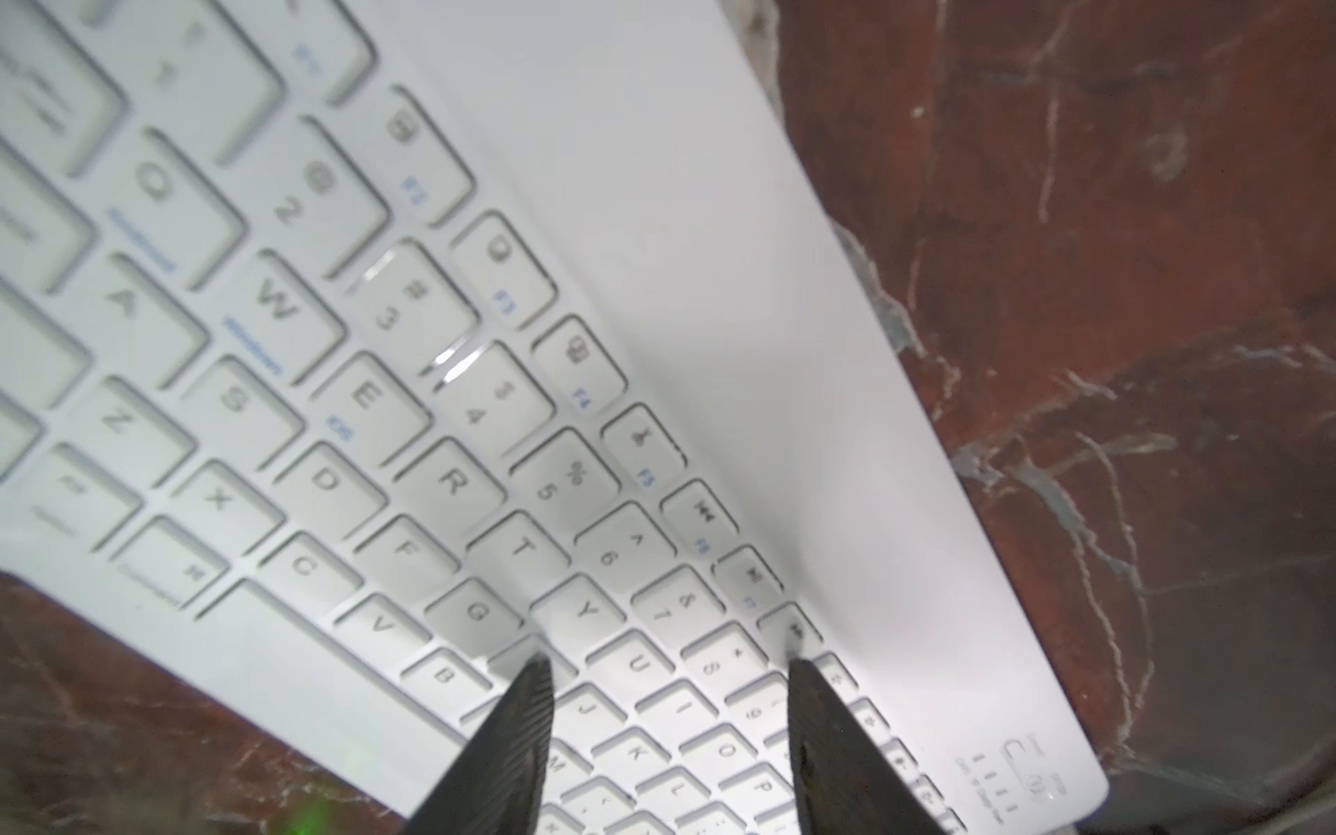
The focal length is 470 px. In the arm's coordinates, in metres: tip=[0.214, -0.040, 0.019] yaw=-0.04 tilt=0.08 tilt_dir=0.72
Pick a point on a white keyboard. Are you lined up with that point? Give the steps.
White keyboard: pixel (355, 474)
Going straight down, the gripper lands at: (665, 666)
Offset right in the picture ≈ -0.052 m
Offset up in the picture ≈ 0.044 m
Picture right, in the arm's axes = (cos(yaw), sin(yaw)) = (cos(-0.04), sin(-0.04)) = (0.999, -0.040)
Picture up, in the arm's axes = (-sin(yaw), cos(yaw)) = (0.040, 0.999)
Move = offset right · picture right + offset up · picture up = -0.052 · (0.999, -0.040) + 0.044 · (0.040, 0.999) = (-0.050, 0.046) m
New position = tip + move = (0.214, -0.040) + (-0.050, 0.046) = (0.164, 0.006) m
Length of the move = √((-0.050)² + 0.046²) = 0.068 m
Lined up (within 0.02 m)? 0.068 ≥ 0.02, so no
